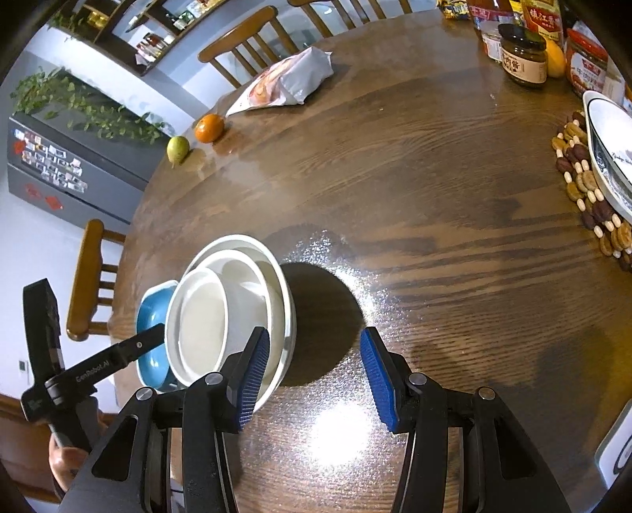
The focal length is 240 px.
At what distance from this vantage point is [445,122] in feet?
0.578

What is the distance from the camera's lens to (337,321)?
18.0 cm

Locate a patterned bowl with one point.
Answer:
[608, 145]

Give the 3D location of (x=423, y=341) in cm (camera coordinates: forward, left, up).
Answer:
(14.5, -7.2, -4.7)

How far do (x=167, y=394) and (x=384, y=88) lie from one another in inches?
13.34

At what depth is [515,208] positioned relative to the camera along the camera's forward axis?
5.13 inches

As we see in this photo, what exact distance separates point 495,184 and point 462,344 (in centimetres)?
12.4

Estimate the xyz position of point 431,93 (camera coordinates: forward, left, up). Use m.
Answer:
(0.192, -0.129, 0.194)

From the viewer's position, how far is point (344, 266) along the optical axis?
19.0cm

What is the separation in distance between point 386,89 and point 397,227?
0.193 m

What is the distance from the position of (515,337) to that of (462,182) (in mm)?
122

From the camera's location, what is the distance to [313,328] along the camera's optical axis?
0.617 feet

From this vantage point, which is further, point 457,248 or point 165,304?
point 165,304

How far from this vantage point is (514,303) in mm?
119

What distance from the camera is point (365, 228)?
0.191 metres

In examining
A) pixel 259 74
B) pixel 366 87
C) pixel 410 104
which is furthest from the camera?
pixel 259 74

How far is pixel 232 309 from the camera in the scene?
13.6 centimetres

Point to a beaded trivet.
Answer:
[588, 197]

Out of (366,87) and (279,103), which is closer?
(366,87)
